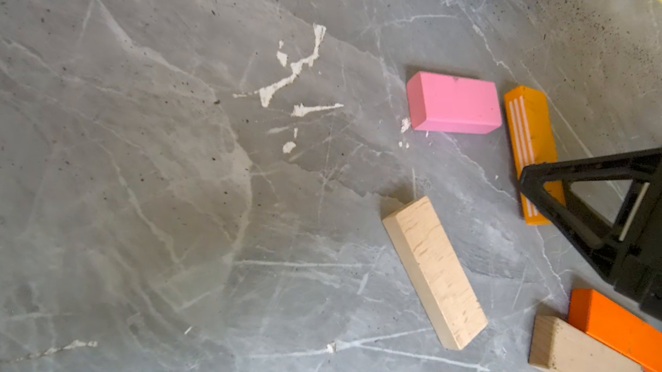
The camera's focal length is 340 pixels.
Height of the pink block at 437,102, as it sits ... 0.015 m.
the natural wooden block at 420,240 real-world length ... 0.075 m.
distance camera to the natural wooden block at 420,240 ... 0.181 m.
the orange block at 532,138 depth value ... 0.226 m.
